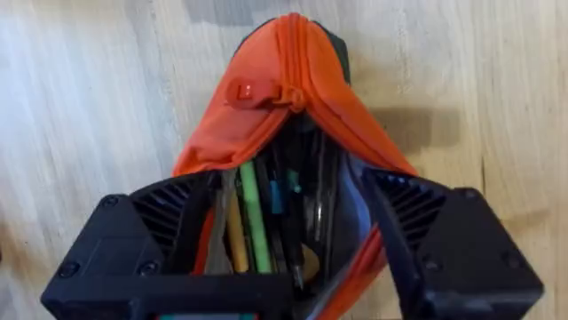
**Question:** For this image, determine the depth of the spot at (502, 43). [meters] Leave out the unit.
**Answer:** 0.236

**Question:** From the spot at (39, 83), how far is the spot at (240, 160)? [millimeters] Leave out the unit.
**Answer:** 190

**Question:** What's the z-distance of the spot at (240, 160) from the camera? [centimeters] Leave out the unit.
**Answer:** 20.9

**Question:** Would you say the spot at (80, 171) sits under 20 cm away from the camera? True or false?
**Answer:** false

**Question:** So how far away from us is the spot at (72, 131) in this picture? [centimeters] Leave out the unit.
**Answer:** 26.7

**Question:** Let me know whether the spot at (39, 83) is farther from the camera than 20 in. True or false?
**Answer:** false

